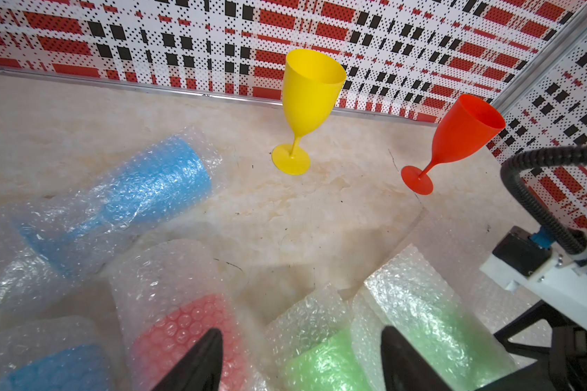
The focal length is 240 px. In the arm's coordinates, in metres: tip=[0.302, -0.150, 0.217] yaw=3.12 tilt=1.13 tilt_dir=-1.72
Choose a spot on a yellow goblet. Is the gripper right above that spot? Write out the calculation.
Yellow goblet: pixel (307, 61)
Going straight down, the gripper lands at: (257, 369)
Offset right in the picture ≈ 0.023 m
Offset up in the picture ≈ 0.349 m
Picture right, in the arm's axes = (cos(yaw), sin(yaw)) = (cos(3.12), sin(3.12)) = (-1.000, 0.022)
Picture up, in the arm's axes = (-sin(yaw), cos(yaw)) = (-0.022, -1.000)
Move = offset right × picture right + offset up × picture up = 0.023 × (-1.000, 0.022) + 0.349 × (-0.022, -1.000) = (-0.031, -0.348) m
New position = tip + move = (0.302, -0.150) + (-0.031, -0.348) = (0.271, -0.498) m
Distance to move = √((-0.031)² + (-0.348)²) = 0.349 m
Lined up (within 0.02 m)? 0.349 ≥ 0.02, so no
